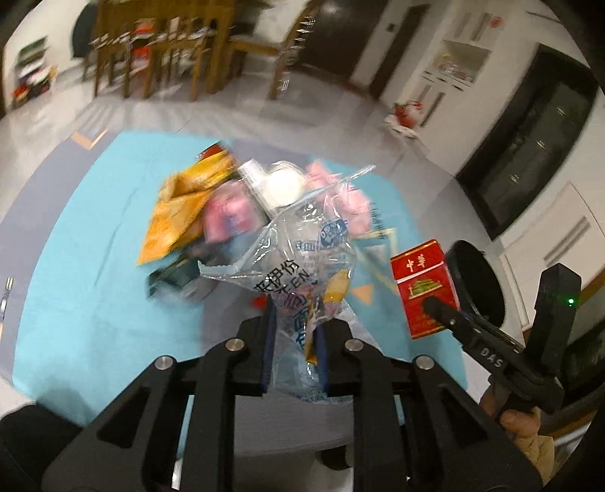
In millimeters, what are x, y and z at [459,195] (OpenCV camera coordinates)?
(1524, -444, 1706)

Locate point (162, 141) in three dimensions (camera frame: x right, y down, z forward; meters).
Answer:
(-0.248, -0.194, 0.358)

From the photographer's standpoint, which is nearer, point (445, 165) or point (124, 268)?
point (124, 268)

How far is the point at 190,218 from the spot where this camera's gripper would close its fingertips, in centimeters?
13.2

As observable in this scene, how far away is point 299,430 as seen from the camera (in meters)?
0.177

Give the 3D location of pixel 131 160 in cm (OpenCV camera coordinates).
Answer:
(-27.9, -14.4, 30.8)

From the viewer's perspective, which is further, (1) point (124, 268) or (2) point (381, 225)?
(2) point (381, 225)

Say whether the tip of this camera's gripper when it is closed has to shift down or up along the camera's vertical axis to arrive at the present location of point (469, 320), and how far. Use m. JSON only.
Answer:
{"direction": "down", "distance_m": 0.027}

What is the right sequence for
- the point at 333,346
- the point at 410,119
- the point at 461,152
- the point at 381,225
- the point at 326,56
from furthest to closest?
the point at 326,56, the point at 410,119, the point at 461,152, the point at 381,225, the point at 333,346

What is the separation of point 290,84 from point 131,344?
8.283ft

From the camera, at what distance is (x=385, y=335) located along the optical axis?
0.276m

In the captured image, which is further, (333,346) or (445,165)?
(445,165)

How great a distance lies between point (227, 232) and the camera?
9.61 inches

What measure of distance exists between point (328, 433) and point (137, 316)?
0.233 m

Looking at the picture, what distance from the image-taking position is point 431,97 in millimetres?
1858

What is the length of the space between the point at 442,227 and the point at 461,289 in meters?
1.053

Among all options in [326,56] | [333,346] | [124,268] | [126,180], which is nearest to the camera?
[333,346]

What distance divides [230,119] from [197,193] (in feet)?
3.801

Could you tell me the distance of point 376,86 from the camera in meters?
3.159

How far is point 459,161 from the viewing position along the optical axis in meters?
1.876

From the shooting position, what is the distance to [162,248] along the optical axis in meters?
0.223

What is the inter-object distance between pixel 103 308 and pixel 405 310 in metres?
0.321

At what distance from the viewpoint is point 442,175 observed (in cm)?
183.2

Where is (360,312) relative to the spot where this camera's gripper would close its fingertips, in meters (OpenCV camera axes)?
(0.087, 0.054, 0.154)

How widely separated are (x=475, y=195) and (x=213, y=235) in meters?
2.669

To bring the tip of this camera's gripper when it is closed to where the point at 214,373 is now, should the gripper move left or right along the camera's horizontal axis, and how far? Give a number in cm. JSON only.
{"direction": "left", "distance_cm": 2.5}

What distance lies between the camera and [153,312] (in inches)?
7.98
